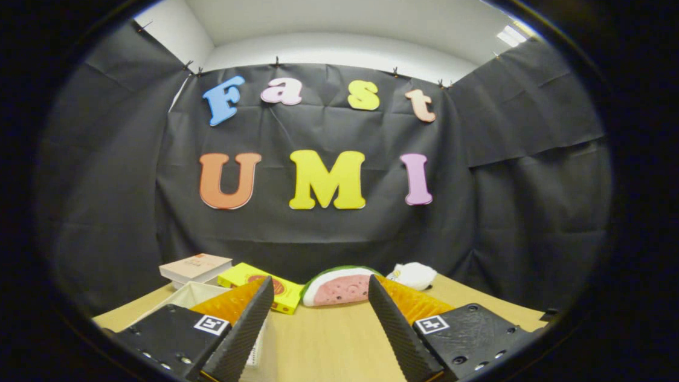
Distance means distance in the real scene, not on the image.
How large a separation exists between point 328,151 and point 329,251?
0.55 meters

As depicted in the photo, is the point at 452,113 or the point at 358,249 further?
the point at 452,113

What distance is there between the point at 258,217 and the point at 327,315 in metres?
0.59

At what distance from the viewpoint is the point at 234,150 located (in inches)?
34.52

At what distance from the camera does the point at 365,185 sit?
962 mm

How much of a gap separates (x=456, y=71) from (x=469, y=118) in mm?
797

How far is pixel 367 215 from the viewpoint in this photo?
0.94 metres

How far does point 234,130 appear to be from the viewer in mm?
890

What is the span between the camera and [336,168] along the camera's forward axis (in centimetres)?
94.8

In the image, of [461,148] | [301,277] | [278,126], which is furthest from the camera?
[461,148]

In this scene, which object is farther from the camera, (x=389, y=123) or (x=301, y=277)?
(x=389, y=123)

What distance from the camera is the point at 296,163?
91.9 centimetres

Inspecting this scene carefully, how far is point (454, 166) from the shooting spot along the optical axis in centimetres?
102.7

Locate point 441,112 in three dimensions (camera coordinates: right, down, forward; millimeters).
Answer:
(706, -616, 1092)

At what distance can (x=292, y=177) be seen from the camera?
0.91 metres

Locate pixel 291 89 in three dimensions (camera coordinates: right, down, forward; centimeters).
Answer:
(-27.0, -68.3, 96.9)

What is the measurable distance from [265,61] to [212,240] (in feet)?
4.42
